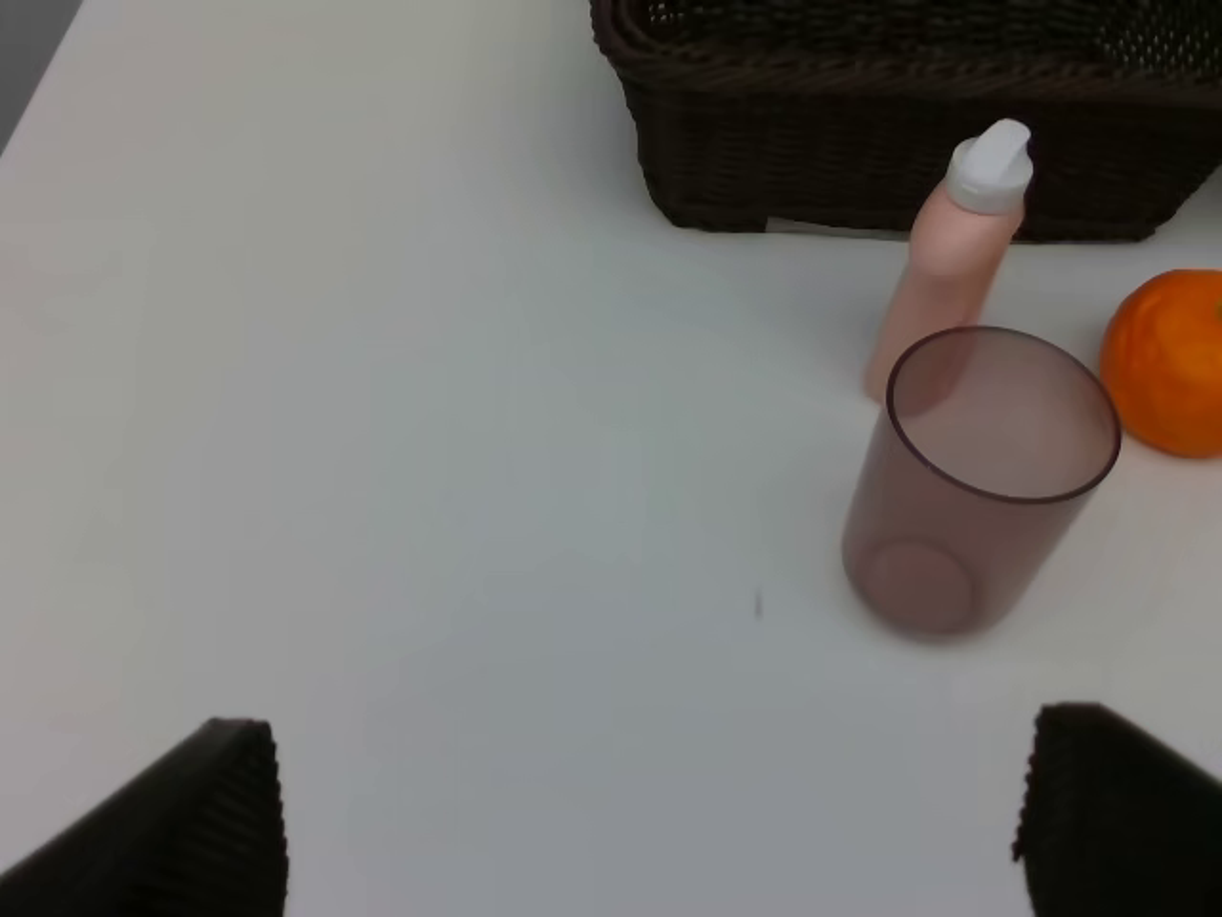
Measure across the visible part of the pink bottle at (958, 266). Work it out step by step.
Actual span ≈ 3.3 cm
Endpoints: (909, 245), (991, 281)
Span in the image = √((991 - 909)² + (281 - 245)²) = 90 px
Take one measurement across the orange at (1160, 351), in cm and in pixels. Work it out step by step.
Actual span ≈ 6.8 cm
Endpoints: (1160, 276), (1160, 449)
Span in the image = 449 - 276 = 173 px
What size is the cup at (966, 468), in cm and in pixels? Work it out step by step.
Actual span ≈ 10.6 cm
Endpoints: (869, 604), (1054, 346)
Span in the image = √((1054 - 869)² + (604 - 346)²) = 317 px
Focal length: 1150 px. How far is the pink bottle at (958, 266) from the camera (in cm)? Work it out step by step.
Depth = focal length × actual span / span in the image = 1150 × 3.3 / 90 = 42.2 cm
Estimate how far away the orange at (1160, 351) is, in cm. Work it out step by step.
Depth = focal length × actual span / span in the image = 1150 × 6.8 / 173 = 45.2 cm
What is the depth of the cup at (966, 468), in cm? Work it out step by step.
Depth = focal length × actual span / span in the image = 1150 × 10.6 / 317 = 38.5 cm
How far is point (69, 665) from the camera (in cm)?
39.0
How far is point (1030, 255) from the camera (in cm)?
53.1
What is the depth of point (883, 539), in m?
0.38
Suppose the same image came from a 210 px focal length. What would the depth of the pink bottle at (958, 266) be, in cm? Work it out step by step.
Depth = focal length × actual span / span in the image = 210 × 3.3 / 90 = 7.7 cm
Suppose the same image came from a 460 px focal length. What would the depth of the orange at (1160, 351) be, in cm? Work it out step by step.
Depth = focal length × actual span / span in the image = 460 × 6.8 / 173 = 18.1 cm
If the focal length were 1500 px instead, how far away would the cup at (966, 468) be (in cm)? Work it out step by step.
Depth = focal length × actual span / span in the image = 1500 × 10.6 / 317 = 50.2 cm
